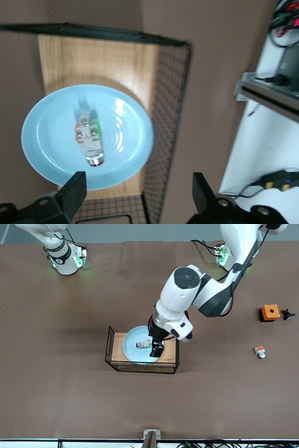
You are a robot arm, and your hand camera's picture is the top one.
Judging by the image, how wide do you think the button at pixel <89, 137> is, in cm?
3.5 cm.

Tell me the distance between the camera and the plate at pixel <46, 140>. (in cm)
26.7 cm.

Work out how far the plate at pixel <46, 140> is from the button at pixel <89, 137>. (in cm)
6.4 cm.

